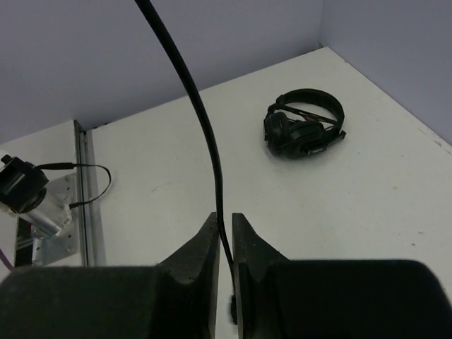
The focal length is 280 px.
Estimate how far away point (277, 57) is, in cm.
81.4
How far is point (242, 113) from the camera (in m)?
0.675
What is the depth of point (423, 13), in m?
0.506
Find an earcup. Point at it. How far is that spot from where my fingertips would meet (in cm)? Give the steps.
Where the fingertips would meet: pixel (225, 215), depth: about 14.9 cm
Earcup: pixel (275, 123), depth: about 55.1 cm
Ahead = object depth - fingertip depth = 55.1 - 14.9 = 40.2 cm
Right of the fingertips: about 9.4 cm
Down from the fingertips: about -11.9 cm
Straight-line distance = sqrt(ahead^2 + right^2 + down^2) = sqrt(40.2^2 + 9.4^2 + (-11.9)^2) = 43.0 cm
